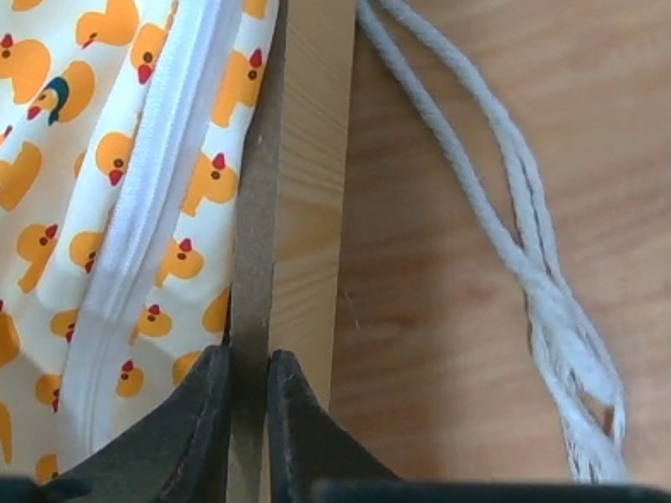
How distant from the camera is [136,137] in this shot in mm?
154

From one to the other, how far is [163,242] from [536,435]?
15.4 cm

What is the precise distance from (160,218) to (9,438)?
0.074 m

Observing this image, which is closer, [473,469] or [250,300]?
[250,300]

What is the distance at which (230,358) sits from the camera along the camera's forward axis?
0.461 ft

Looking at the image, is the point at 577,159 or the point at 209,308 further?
the point at 577,159

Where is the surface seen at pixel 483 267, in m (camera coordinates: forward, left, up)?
(0.239, -0.051, -0.006)

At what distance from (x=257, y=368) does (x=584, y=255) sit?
136 mm

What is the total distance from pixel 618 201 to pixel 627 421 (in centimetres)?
7.4

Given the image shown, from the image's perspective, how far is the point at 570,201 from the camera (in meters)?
0.231

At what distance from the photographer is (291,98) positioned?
14.8 centimetres

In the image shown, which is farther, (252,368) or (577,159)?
(577,159)

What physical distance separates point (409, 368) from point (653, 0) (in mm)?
145

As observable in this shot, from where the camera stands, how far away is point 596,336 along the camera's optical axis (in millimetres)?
229

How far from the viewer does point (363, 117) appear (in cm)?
24.7

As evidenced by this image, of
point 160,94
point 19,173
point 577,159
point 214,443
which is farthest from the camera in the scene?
point 577,159

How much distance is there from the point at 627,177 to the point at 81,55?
174mm

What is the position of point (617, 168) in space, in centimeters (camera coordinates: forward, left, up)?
(22.7, -9.2, 2.7)

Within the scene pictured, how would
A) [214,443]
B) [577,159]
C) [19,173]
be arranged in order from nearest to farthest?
[214,443], [19,173], [577,159]

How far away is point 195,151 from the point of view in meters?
0.143

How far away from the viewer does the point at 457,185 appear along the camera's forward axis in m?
0.240

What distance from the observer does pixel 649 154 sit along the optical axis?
0.225 m

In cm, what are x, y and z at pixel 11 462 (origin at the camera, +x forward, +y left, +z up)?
(16.2, 8.4, -5.4)
